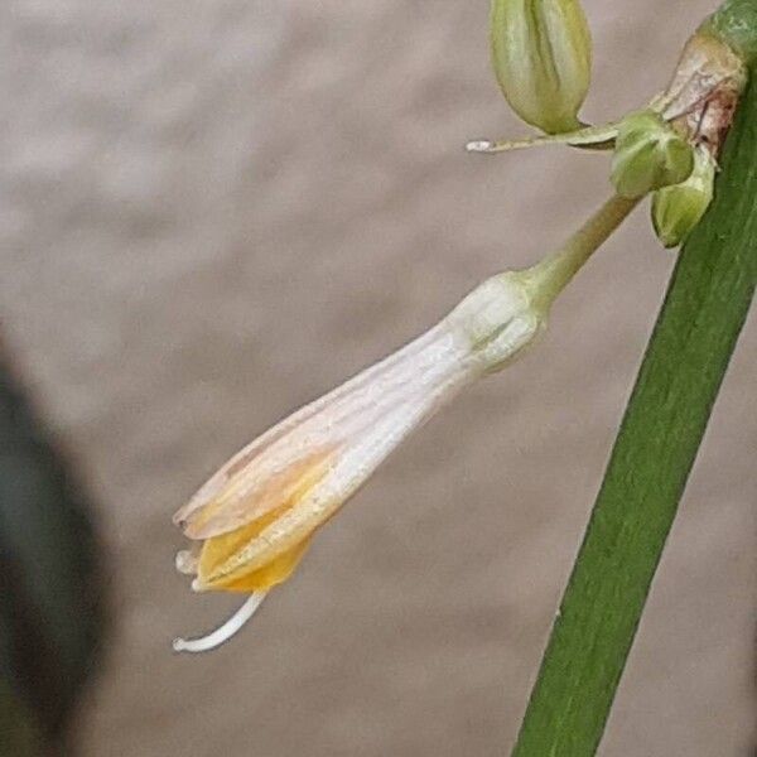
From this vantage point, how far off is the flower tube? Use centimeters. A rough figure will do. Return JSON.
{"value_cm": 12}

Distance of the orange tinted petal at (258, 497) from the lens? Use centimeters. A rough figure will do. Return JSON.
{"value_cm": 12}

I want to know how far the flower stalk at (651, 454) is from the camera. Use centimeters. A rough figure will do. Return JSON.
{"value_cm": 12}

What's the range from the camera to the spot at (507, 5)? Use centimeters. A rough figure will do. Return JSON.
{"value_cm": 12}

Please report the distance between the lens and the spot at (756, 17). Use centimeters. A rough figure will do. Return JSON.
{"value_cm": 11}

